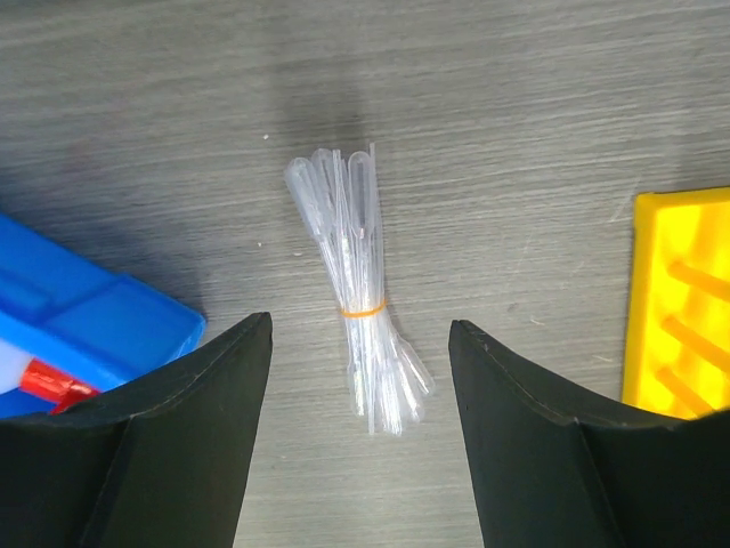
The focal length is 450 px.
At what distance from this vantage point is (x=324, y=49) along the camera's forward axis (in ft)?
0.711

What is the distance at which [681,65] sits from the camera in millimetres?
215

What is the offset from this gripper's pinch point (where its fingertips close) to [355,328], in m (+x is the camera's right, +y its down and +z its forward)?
(-0.003, 0.011, 0.085)

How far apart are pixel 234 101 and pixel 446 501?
11.18 inches

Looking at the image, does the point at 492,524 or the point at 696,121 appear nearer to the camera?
the point at 492,524

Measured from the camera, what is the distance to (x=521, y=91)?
221mm

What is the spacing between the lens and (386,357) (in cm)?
23.8

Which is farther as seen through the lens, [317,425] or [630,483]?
[317,425]

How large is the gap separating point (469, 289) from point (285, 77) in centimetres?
14.9

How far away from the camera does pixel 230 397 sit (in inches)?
4.15

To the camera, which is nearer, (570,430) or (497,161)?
(570,430)

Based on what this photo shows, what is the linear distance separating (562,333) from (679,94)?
13.7 centimetres

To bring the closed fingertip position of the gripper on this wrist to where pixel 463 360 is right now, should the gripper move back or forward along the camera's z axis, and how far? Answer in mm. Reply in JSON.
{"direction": "back", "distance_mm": 24}

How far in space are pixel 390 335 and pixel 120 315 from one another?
0.452 feet

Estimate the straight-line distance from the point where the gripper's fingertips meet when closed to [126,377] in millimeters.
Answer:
108

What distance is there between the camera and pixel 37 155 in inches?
9.29

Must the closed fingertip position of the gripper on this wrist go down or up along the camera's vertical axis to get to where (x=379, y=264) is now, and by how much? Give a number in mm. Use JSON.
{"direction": "up", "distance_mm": 23}

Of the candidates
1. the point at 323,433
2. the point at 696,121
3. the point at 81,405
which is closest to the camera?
the point at 81,405

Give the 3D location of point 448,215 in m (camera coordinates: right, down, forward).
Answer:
(0.044, -0.031, 0.241)

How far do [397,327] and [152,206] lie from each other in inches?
6.02

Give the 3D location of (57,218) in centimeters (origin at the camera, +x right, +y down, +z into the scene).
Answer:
(-17.3, -3.1, 24.7)

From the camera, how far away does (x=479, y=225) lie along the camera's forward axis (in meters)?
0.243

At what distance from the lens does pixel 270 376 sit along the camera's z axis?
0.905 feet

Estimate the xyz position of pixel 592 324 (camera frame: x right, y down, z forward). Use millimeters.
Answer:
(132, 30, 260)

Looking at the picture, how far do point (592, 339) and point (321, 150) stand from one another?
191mm

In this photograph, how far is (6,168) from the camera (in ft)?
0.782

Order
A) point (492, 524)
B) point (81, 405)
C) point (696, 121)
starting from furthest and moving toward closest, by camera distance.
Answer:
point (696, 121), point (492, 524), point (81, 405)
